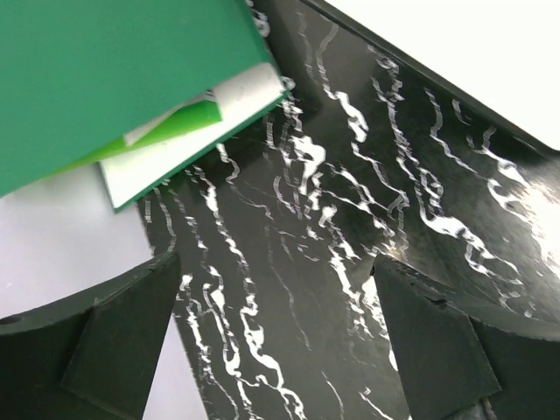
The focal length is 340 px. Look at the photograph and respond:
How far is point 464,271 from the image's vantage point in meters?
0.277

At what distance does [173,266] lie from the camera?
5.47 inches

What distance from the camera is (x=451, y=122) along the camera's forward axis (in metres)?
0.281

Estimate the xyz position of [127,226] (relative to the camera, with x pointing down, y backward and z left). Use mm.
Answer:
(17, -441, 200)

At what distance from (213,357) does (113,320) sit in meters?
0.326

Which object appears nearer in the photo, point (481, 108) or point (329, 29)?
point (481, 108)

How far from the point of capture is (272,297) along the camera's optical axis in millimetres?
353

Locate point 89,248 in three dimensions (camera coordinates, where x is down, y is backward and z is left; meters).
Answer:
(0.041, -0.392, 0.222)

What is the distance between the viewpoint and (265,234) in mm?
356

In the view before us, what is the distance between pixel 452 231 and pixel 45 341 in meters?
0.286

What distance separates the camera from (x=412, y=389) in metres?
0.107

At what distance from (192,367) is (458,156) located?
35.9 centimetres

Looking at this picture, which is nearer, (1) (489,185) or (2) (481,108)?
(2) (481,108)

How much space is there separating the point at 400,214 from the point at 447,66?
0.136 metres

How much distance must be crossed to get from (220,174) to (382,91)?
18.8cm

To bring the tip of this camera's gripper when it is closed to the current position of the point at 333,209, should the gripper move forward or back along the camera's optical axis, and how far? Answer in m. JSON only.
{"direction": "forward", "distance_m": 0.175}

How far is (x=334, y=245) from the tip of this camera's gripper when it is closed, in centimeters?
18.3

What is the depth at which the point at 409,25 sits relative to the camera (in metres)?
0.179

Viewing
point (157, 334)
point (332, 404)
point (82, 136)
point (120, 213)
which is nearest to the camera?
point (157, 334)

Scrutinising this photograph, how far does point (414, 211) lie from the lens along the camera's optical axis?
29.3 centimetres

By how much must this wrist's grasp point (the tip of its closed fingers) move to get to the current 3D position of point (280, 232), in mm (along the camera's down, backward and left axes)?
(0, -199, -1)

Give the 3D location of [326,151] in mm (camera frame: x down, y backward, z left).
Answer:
(-59, -328, -44)

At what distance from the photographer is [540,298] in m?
0.255

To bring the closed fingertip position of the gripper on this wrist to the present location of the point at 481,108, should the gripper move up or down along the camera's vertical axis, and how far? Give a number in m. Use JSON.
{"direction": "up", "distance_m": 0.084}

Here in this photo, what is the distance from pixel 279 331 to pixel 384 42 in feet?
0.904

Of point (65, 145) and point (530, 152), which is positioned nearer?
point (530, 152)

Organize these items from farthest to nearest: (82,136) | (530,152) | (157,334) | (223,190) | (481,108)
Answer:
(223,190) → (82,136) → (530,152) → (481,108) → (157,334)
